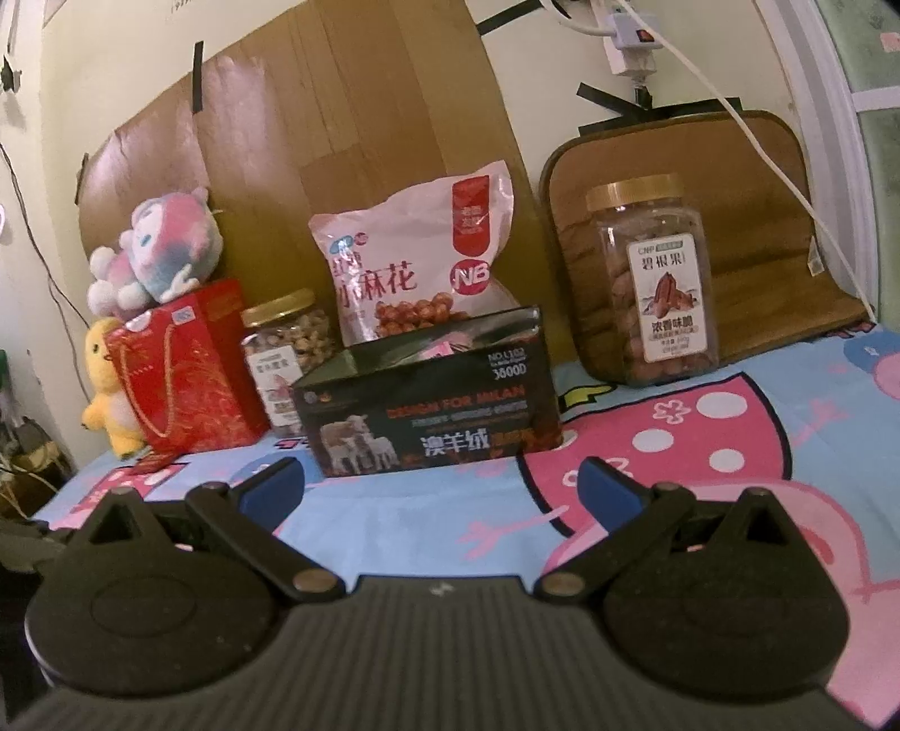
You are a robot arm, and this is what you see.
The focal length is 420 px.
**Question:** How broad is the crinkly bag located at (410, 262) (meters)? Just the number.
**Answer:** 0.197

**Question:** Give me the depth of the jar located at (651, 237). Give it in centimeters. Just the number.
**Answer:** 28.3

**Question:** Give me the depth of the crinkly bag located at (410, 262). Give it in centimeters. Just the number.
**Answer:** 42.2

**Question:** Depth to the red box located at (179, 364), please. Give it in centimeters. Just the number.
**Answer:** 43.2

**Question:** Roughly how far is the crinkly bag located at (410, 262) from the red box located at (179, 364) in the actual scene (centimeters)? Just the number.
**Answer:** 29.9

